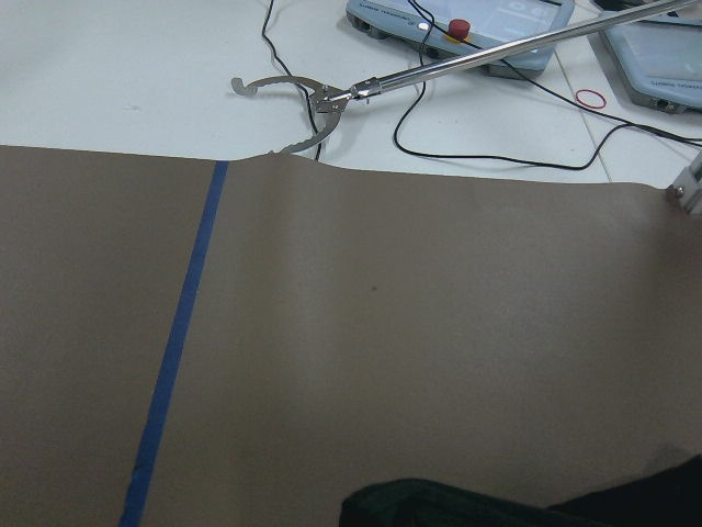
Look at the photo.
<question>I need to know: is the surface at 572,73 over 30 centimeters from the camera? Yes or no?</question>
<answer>Yes</answer>
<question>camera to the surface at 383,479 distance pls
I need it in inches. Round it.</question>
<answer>10</answer>
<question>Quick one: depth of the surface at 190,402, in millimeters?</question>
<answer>285</answer>
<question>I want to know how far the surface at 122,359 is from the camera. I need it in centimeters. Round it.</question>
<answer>30</answer>
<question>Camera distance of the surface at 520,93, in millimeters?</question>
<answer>685</answer>
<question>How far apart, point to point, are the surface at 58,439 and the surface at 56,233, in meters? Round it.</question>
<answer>0.15</answer>
